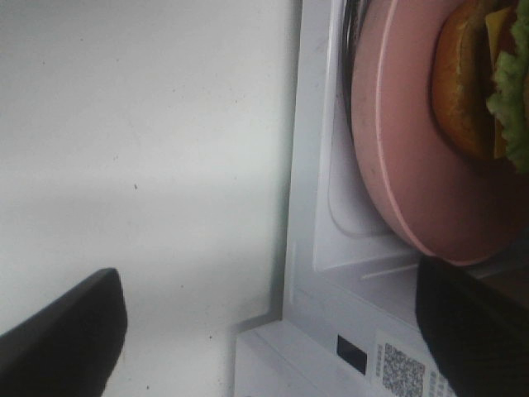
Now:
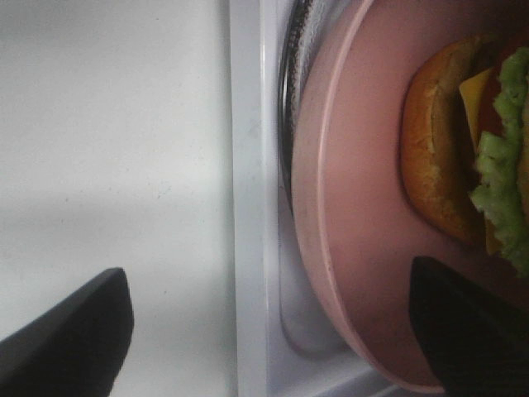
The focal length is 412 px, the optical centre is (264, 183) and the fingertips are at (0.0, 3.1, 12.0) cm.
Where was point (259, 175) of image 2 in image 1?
[322, 82]
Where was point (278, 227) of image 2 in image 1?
[333, 126]
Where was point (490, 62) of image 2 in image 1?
[509, 4]
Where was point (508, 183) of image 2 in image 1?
[516, 92]
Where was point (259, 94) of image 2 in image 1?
[328, 14]
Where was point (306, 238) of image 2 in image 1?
[361, 120]
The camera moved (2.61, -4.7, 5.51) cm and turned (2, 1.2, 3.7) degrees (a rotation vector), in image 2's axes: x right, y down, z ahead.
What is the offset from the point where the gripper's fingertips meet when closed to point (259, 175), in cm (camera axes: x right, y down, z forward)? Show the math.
In image 1: (322, 82)
Lens distortion: small
Corrected for the turn = (322, 82) rotated by (-2, -1.2, -3.7) degrees = (307, 94)
Disparity in y = 94 − 175 = -81 px
Pixels from centre = 94 − 183 = -89 px
Depth = (focal length × move down − pixels from centre × move ahead) / disparity = (412 × (-4.7) − (-89) × 5.51) / (-81) = (-1936.4 − (-490.39)) / (-81) = -1446.01 / (-81) = 17.9 cm
Right of the camera = (x − centre x) × depth / focal length = (259 − 264) × 17.9 / 412 = -0.2 cm
Down from the camera = (y − centre y) × depth / focal length = (175 − 183) × 17.9 / 412 = -0.3 cm
From the fingertips = (right, down, depth) − fingertips = (-0.2, -0.3, 17.9) − (0.0, 3.1, 12.0) = (-0.2, -3.4, 5.9) cm
Between the fingers? no
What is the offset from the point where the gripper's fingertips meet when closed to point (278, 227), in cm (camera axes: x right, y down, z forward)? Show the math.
In image 1: (333, 126)
Lens distortion: small
Corrected for the turn = (333, 126) rotated by (-2, -1.2, -3.7) degrees = (321, 137)
Disparity in y = 137 − 227 = -90 px
Pixels from centre = 137 − 183 = -46 px
Depth = (focal length × move down − pixels from centre × move ahead) / disparity = (412 × (-4.7) − (-46) × 5.51) / (-90) = (-1936.4 − (-253.46)) / (-90) = -1682.94 / (-90) = 18.7 cm
Right of the camera = (x − centre x) × depth / focal length = (278 − 264) × 18.7 / 412 = 0.6 cm
Down from the camera = (y − centre y) × depth / focal length = (227 − 183) × 18.7 / 412 = 2.0 cm
From the fingertips = (right, down, depth) − fingertips = (0.6, 2.0, 18.7) − (0.0, 3.1, 12.0) = (0.6, -1.1, 6.7) cm
Between the fingers? no
